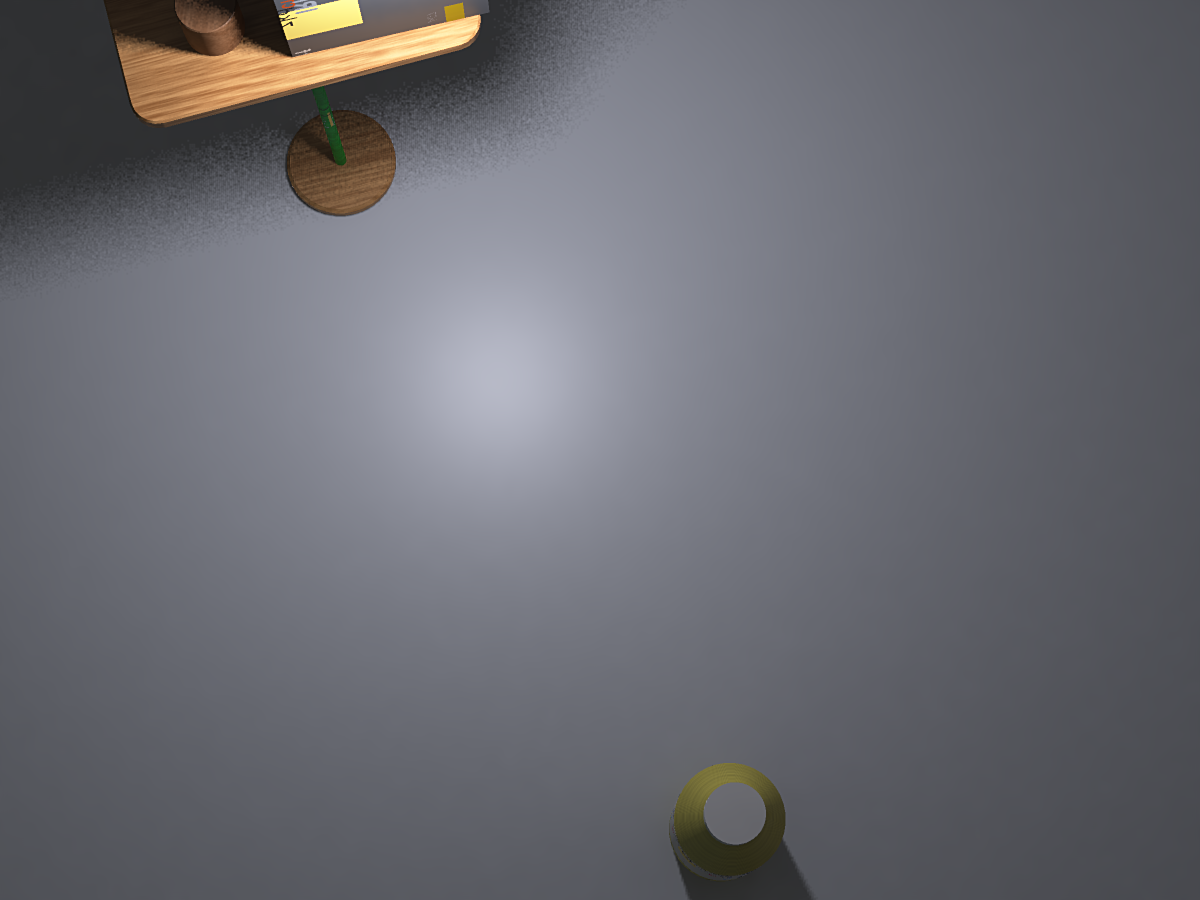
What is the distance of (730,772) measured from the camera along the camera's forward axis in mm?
1187

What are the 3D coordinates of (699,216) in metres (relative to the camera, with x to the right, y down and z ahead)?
(0.057, -0.135, 1.364)

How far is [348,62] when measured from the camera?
1.126 meters

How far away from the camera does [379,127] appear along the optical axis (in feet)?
4.484

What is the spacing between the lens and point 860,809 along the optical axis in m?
1.292

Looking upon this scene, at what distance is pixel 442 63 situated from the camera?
1.383 metres

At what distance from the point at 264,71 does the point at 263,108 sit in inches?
10.08

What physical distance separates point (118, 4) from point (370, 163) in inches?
10.04

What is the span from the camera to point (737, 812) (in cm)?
115.0

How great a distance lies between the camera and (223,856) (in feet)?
4.220

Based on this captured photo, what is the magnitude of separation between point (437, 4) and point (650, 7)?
308 mm

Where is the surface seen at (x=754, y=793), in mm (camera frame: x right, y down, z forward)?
(75, 168, 1152)

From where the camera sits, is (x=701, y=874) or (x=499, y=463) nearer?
(x=701, y=874)

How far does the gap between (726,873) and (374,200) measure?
441 mm

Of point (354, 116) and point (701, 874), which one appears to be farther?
point (354, 116)

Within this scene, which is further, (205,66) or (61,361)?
(61,361)

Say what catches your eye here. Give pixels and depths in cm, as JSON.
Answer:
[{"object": "cylinder", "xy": [211, 24], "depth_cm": 109.8}]

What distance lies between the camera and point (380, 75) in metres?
1.382
